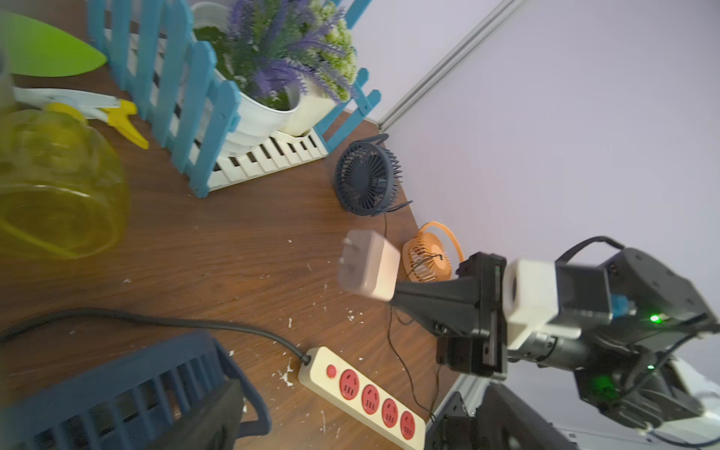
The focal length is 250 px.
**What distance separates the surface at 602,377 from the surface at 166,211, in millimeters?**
Best guess: 499 millimeters.

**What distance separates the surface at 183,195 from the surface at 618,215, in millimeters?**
Best guess: 789 millimeters.

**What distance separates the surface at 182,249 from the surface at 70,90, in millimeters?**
Best guess: 196 millimeters.

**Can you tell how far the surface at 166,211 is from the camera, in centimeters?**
That's 31.4 centimeters.

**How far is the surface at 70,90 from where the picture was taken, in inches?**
About 11.0 inches from the camera.

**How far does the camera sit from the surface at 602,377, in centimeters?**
I'd estimate 23.7 centimeters.

